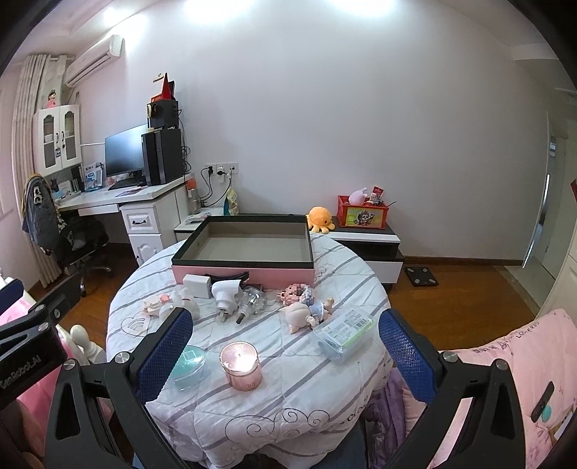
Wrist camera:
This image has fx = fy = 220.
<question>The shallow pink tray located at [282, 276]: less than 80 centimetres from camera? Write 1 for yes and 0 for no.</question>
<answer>1</answer>
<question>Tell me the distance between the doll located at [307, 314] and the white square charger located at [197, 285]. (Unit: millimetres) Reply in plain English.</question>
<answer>In the real scene, the doll located at [307, 314] and the white square charger located at [197, 285] are separated by 204 millimetres, point to point.</answer>
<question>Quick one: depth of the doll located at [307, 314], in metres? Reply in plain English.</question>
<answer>From the viewpoint of this photo, the doll located at [307, 314] is 0.324 metres away.</answer>
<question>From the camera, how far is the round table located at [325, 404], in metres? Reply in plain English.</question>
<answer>From the lens, the round table located at [325, 404] is about 0.217 metres away.</answer>
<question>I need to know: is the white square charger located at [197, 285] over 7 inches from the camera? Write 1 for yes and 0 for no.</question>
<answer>1</answer>
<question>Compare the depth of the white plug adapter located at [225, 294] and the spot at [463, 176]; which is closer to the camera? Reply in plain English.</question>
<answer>Looking at the white plug adapter located at [225, 294] and the spot at [463, 176], what sits nearer the lens is the white plug adapter located at [225, 294].</answer>
